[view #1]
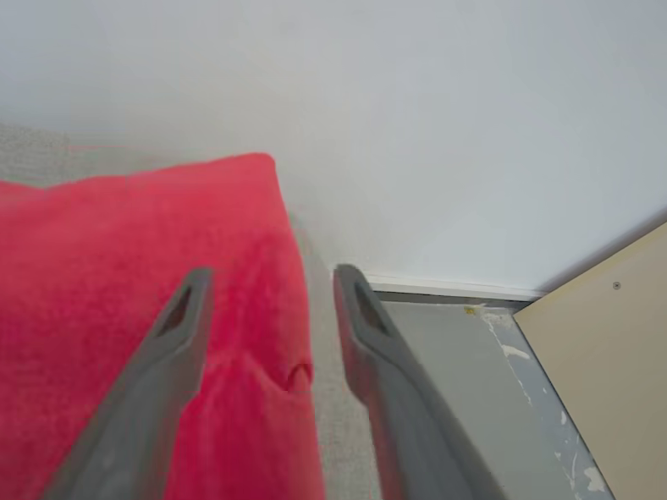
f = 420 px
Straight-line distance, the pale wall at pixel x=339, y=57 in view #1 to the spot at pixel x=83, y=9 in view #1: 7.3 in.
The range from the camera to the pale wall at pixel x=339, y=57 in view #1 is 13.3 in.
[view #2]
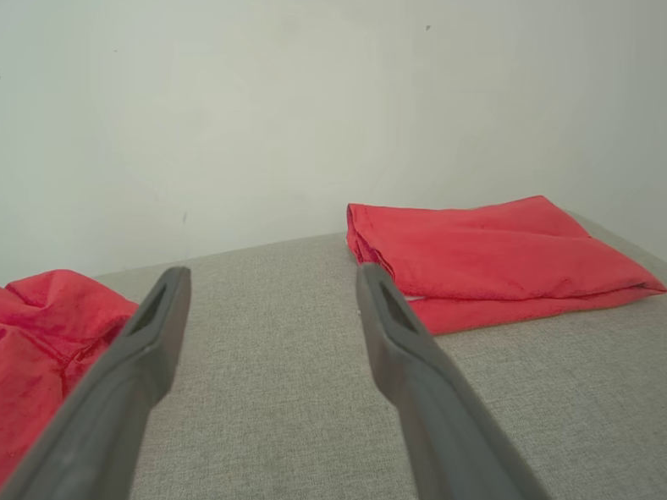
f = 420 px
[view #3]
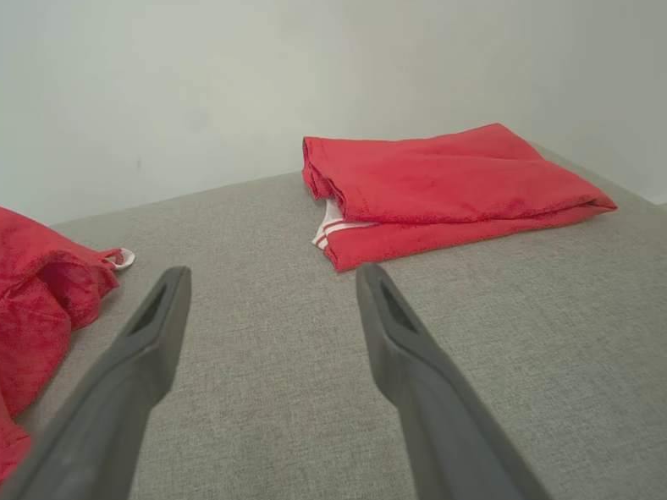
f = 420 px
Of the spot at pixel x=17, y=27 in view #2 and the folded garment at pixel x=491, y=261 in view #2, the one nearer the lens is the folded garment at pixel x=491, y=261 in view #2.
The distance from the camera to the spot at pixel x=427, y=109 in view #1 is 15.9 in.
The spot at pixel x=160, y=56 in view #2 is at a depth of 21.0 in.
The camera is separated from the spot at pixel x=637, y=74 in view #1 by 17.4 in.
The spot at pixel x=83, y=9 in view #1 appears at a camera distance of 10.1 in.
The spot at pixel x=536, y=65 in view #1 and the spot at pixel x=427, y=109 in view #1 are 4.1 in apart.
